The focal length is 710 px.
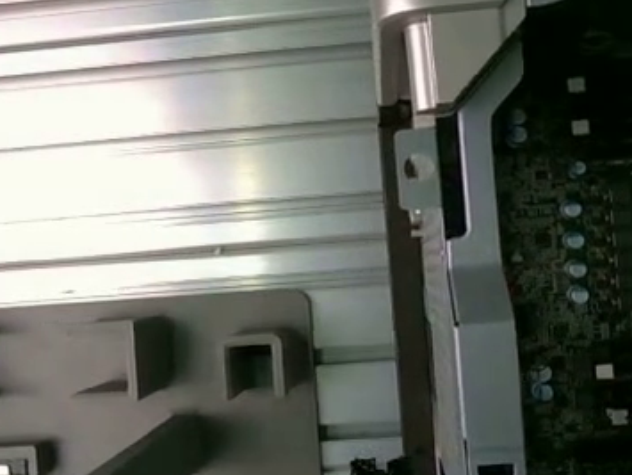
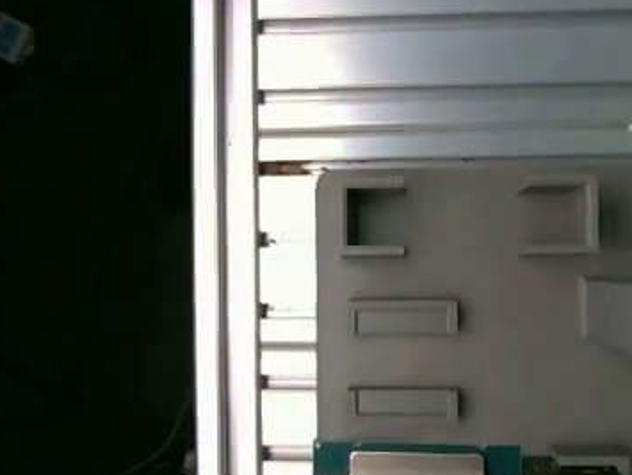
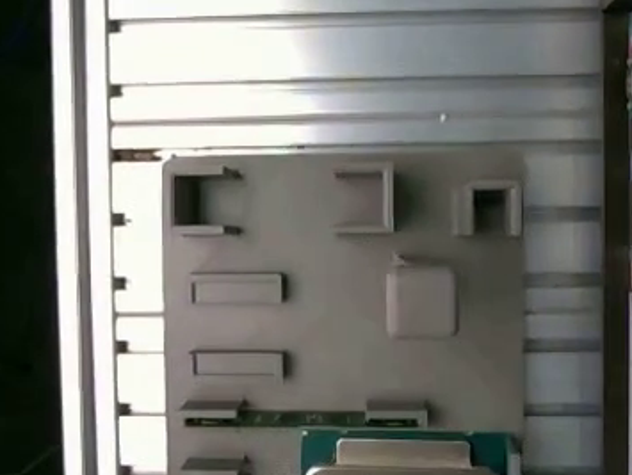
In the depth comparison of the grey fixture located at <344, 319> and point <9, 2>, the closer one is the grey fixture located at <344, 319>.
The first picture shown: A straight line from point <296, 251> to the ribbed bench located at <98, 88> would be 139mm long.
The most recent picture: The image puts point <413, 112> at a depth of 427mm.
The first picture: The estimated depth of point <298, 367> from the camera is 363mm.
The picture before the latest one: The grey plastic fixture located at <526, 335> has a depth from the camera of 373mm.
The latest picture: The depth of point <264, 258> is 429mm.
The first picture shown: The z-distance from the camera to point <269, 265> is 372mm.
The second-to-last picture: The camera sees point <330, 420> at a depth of 382mm.
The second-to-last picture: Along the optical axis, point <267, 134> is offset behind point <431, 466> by 245mm.
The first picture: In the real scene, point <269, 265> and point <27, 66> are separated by 172mm, point to point.
